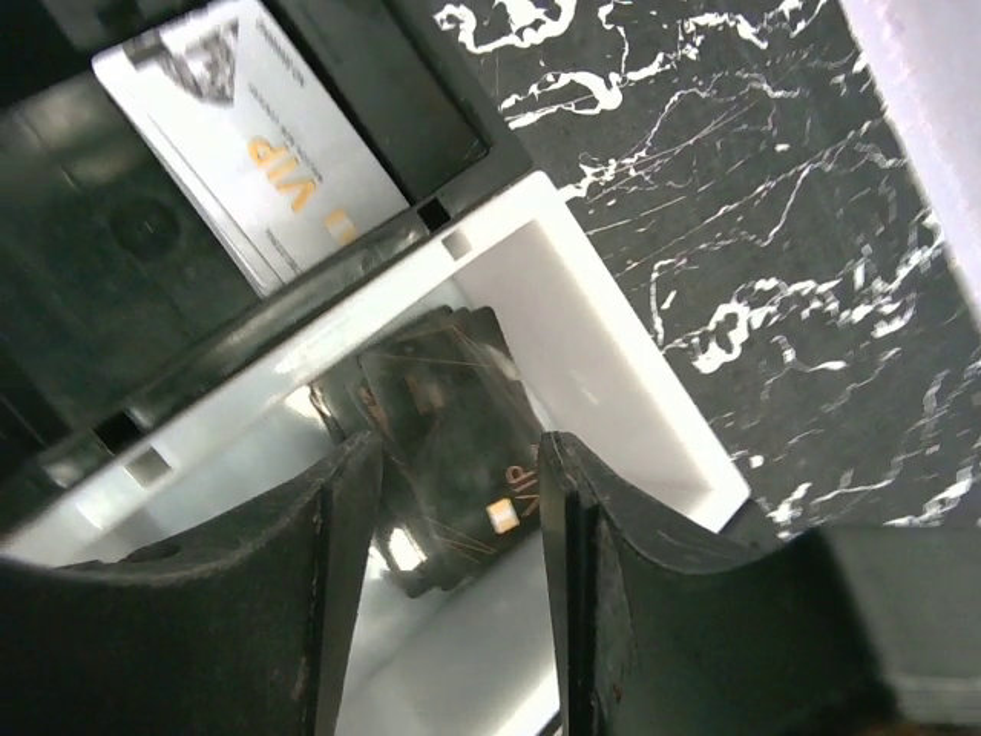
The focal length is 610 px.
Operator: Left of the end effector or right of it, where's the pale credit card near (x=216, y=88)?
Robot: Confirmed: left.
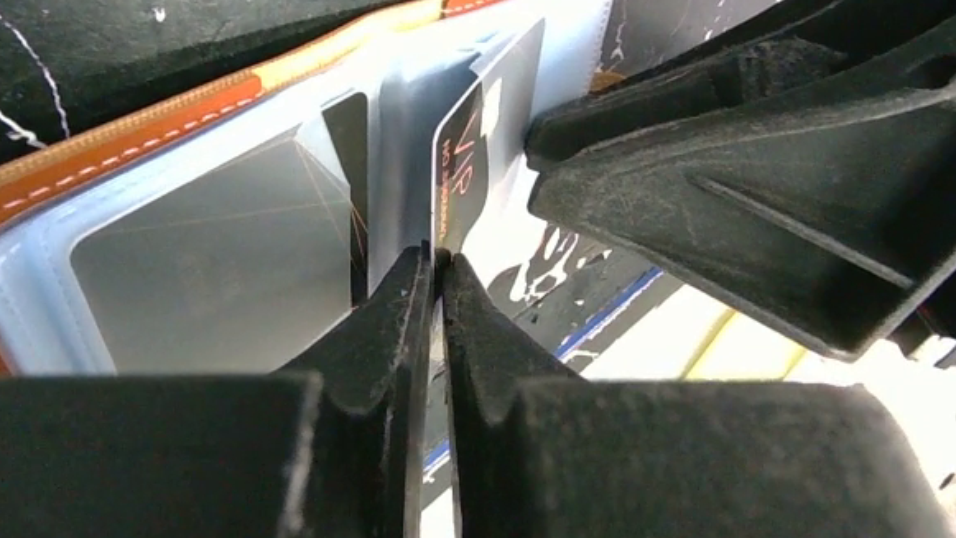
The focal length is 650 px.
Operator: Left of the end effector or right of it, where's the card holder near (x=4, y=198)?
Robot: Confirmed: left.
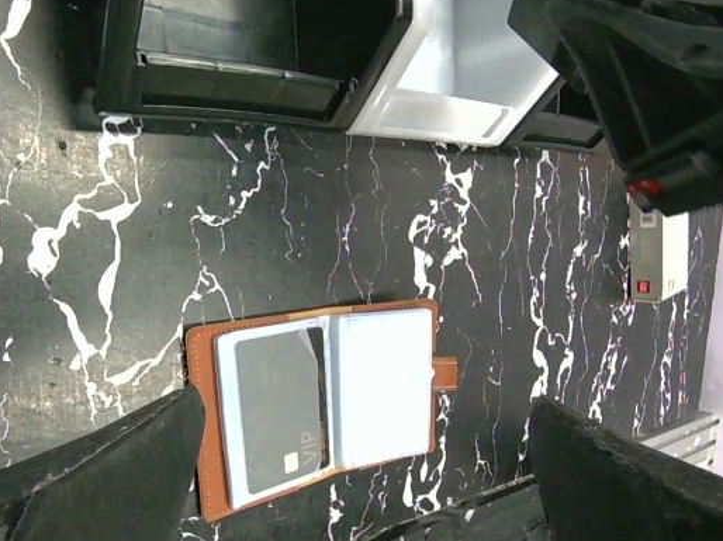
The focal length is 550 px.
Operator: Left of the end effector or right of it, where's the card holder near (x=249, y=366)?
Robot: Confirmed: left.
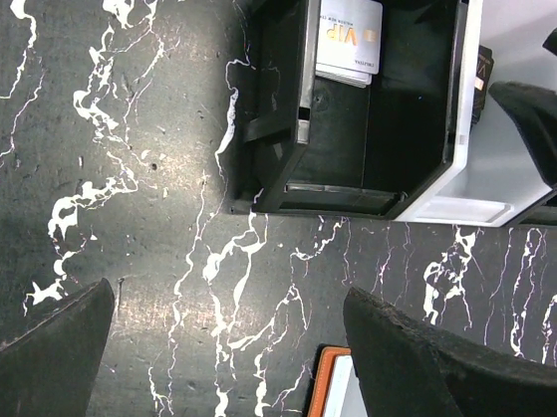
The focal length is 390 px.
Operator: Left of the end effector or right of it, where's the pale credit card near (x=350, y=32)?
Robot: Confirmed: right.
